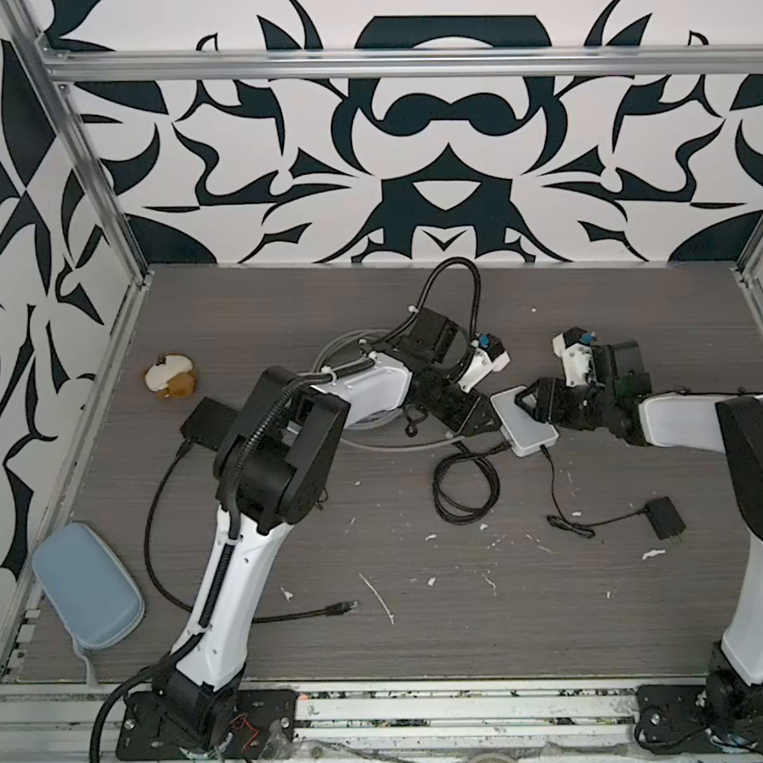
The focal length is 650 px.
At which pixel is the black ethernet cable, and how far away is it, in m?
(347, 607), 0.834 m
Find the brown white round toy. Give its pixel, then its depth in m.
(174, 377), 1.040 m
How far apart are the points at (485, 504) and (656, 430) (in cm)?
29.1
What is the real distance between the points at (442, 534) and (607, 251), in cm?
66.5
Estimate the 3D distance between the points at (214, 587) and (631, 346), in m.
0.57
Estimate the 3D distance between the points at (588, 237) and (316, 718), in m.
0.92
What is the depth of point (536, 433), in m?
0.99
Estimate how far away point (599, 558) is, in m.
0.89
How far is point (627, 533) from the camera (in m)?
0.91
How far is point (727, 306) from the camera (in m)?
1.23
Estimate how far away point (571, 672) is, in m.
0.80
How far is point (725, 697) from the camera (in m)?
0.67
